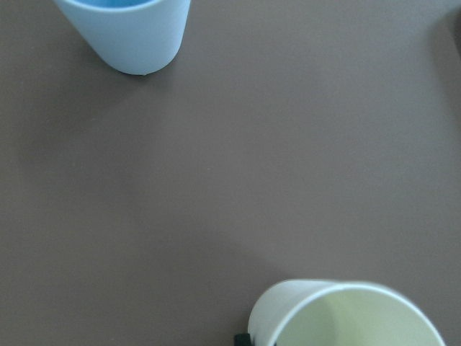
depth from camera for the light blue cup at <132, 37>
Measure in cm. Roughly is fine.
17
